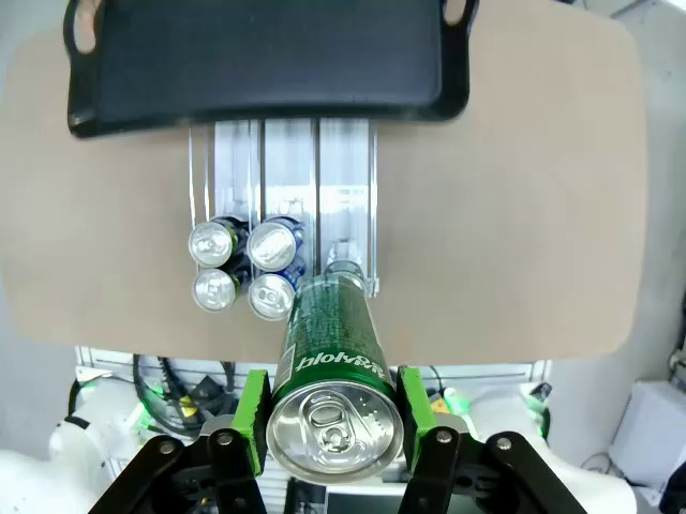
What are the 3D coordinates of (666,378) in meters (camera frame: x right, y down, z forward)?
(1.831, 0.637, 1.596)

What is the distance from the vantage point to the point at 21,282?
1.829 ft

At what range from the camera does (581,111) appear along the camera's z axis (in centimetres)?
49.7

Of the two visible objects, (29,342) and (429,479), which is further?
(29,342)

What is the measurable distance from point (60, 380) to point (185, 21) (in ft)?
6.797

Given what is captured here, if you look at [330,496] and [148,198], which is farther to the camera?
[330,496]

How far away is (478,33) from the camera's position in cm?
47.7

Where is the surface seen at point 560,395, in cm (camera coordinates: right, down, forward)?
(103.5, 62.0, 160.0)

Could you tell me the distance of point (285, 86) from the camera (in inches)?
13.37

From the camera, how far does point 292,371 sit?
132 mm

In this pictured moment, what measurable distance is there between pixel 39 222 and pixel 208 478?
2.255 ft

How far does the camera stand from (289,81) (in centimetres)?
33.9

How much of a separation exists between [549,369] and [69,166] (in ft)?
3.295

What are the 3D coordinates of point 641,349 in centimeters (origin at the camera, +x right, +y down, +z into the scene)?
(153.6, 42.9, 156.1)

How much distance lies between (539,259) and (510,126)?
0.667ft

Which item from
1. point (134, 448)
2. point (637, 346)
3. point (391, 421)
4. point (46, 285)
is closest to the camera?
point (391, 421)

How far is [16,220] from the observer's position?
535mm

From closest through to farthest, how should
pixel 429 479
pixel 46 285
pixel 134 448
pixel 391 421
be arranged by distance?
1. pixel 429 479
2. pixel 391 421
3. pixel 46 285
4. pixel 134 448

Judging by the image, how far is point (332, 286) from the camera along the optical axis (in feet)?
0.734

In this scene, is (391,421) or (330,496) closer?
(391,421)

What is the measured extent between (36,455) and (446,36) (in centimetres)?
294.9

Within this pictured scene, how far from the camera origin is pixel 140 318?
1.855 feet

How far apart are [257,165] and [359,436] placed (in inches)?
18.00
